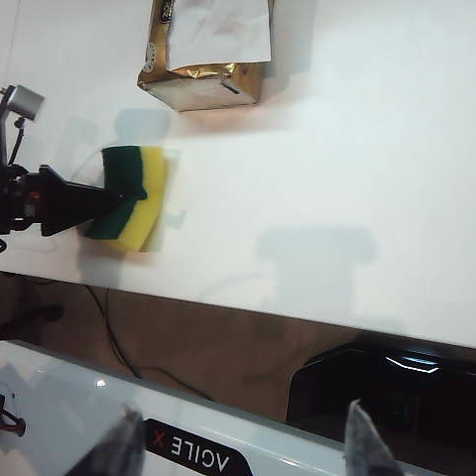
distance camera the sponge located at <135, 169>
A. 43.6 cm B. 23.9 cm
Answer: A
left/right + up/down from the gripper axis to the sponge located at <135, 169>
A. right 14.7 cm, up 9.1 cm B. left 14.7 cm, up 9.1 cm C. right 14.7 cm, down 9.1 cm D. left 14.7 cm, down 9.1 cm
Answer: D
